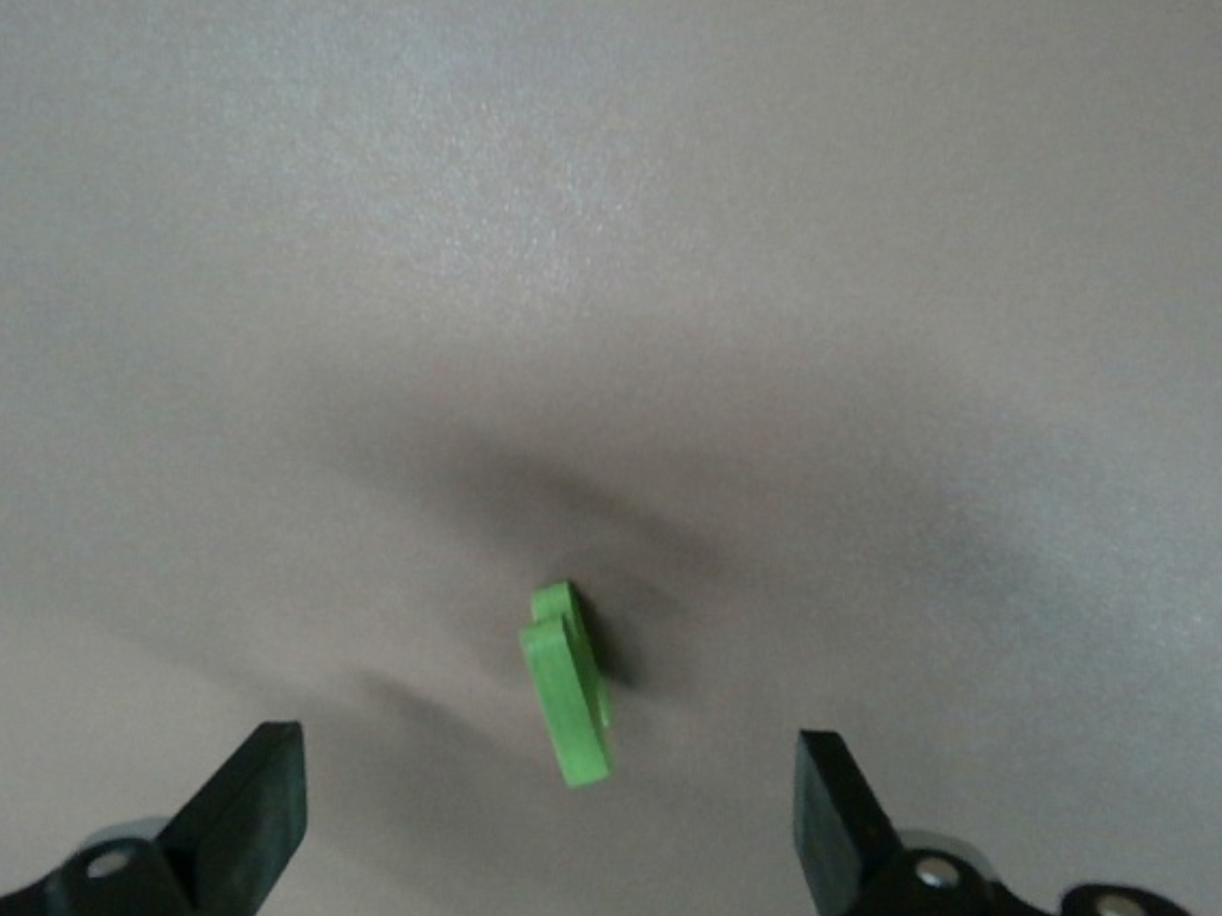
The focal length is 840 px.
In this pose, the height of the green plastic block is 1.1 inches.
